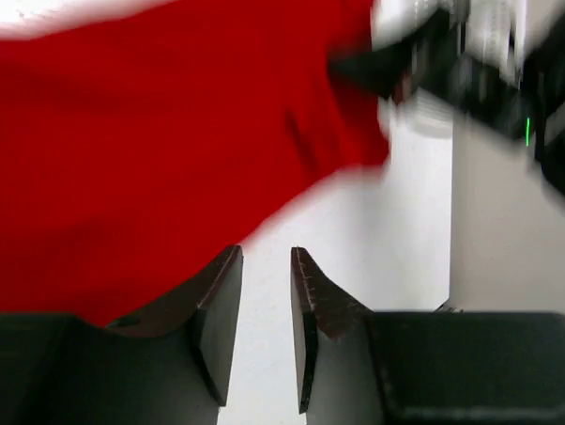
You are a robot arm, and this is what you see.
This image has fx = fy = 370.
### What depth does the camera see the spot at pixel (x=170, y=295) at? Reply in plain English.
The spot at pixel (x=170, y=295) lies at roughly 9.3 cm from the camera.

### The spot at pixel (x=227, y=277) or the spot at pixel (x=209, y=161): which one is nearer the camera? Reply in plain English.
Weighing the spot at pixel (x=227, y=277) against the spot at pixel (x=209, y=161) for camera distance, the nearer is the spot at pixel (x=227, y=277).

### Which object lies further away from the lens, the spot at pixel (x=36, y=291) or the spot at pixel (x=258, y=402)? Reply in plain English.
Between the spot at pixel (x=36, y=291) and the spot at pixel (x=258, y=402), the more distant from the lens is the spot at pixel (x=258, y=402).

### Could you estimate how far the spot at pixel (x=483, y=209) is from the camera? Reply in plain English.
The range from the camera to the spot at pixel (x=483, y=209) is 71.5 cm.

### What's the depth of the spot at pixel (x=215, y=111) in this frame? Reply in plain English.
The picture puts the spot at pixel (x=215, y=111) at a depth of 28.0 cm.

